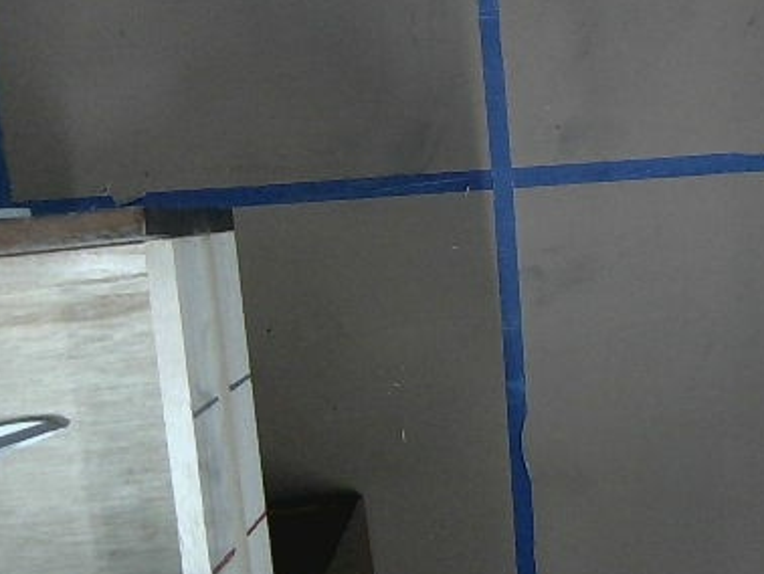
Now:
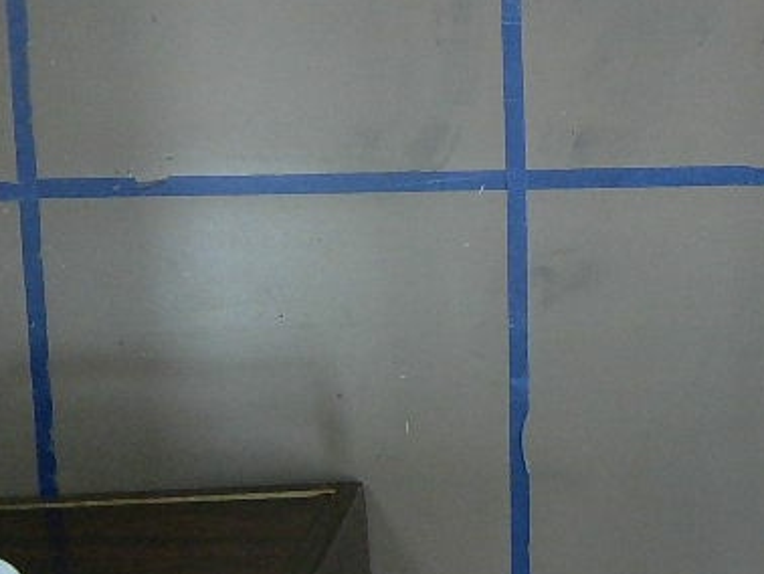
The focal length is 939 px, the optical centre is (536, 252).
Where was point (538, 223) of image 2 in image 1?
[527, 222]
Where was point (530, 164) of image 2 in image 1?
[515, 162]
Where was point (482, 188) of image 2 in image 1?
[467, 189]
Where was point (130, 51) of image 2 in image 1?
[99, 66]
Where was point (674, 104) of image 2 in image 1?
[660, 93]
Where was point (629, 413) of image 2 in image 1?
[629, 411]
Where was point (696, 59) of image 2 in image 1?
[681, 46]
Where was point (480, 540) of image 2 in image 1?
[483, 547]
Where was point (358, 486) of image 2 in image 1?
[358, 498]
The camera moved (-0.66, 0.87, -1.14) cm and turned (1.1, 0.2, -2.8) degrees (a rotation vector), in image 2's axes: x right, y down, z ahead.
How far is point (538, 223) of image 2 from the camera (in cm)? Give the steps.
Same point in image 1: (527, 222)
Lens distortion: small
Corrected for the turn = (527, 222) rotated by (-1.1, -0.2, 2.8) degrees = (525, 240)
Parallax in y = 240 - 223 = 17 px
Pixels from centre = 240 - 252 = -12 px
Depth = (focal length * move down - pixels from centre * move ahead) / parallax = (939 * 0.87 - (-12) * (-1.14)) / 17 = (816.93 - 13.68) / 17 = 803.25 / 17 = 47.2 cm
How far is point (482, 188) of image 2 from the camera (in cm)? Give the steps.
Same point in image 1: (467, 189)
Lens distortion: small
Corrected for the turn = (467, 189) rotated by (-1.1, -0.2, 2.8) degrees = (467, 204)
Parallax in y = 204 - 188 = 16 px
Pixels from centre = 204 - 252 = -48 px
Depth = (focal length * move down - pixels from centre * move ahead) / parallax = (939 * 0.87 - (-48) * (-1.14)) / 16 = (816.93 - 54.72) / 16 = 762.21 / 16 = 47.6 cm
